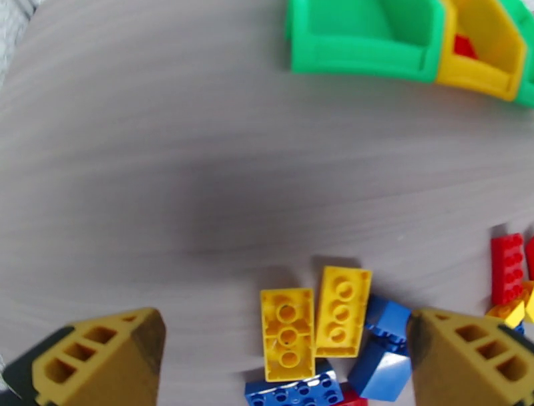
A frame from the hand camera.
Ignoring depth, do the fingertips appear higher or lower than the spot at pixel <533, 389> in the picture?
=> Higher.
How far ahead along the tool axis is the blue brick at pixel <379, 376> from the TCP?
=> Approx. 1.3 centimetres.
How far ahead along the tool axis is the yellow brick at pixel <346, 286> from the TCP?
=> Approx. 6.9 centimetres.
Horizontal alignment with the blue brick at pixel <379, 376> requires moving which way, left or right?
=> Right.
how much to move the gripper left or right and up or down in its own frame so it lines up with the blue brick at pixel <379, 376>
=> Right by 6.4 centimetres and down by 9.0 centimetres.
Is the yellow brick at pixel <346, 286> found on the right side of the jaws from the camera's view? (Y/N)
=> Y
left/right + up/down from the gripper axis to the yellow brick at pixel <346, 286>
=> Right by 4.2 centimetres and down by 5.1 centimetres.
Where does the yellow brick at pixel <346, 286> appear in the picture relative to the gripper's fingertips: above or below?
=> Above.
